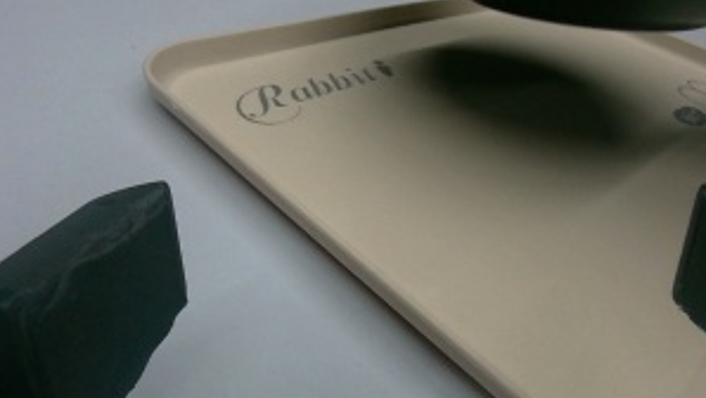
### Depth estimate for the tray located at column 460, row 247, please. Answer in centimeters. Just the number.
18.7

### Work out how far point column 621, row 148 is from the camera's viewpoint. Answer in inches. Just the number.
10.3

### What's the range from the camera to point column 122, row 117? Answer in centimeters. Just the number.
23.5

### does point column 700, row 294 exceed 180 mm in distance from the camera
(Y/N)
N

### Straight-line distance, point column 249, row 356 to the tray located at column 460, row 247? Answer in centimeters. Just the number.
8.5

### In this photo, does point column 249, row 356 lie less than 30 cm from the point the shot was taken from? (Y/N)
Y

